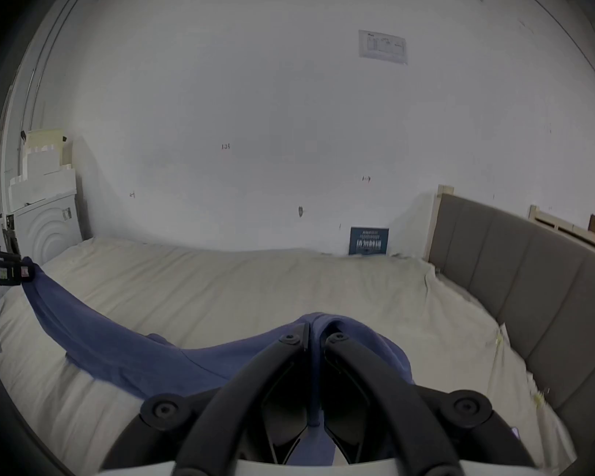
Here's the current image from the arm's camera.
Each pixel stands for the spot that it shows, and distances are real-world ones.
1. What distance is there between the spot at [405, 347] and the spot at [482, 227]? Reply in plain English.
A straight line from the spot at [405, 347] to the spot at [482, 227] would be 41.5 centimetres long.
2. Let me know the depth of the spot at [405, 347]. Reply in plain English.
The spot at [405, 347] is at a depth of 36.5 centimetres.
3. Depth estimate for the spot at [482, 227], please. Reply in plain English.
Along the camera's viewing axis, the spot at [482, 227] is 44.4 centimetres out.
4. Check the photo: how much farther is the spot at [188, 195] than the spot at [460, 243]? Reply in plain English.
Taking the spot at [460, 243] as the reference, the spot at [188, 195] is farther away by 36.3 centimetres.
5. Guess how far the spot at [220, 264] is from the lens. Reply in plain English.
The distance between the lens and the spot at [220, 264] is 77.1 centimetres.
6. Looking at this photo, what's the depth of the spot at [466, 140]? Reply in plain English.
The spot at [466, 140] has a depth from the camera of 68.4 centimetres.
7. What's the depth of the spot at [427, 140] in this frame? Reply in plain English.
From the lens, the spot at [427, 140] is about 72.1 centimetres away.
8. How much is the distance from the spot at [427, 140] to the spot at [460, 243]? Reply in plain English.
As the crow flies, the spot at [427, 140] to the spot at [460, 243] is 48.0 centimetres.
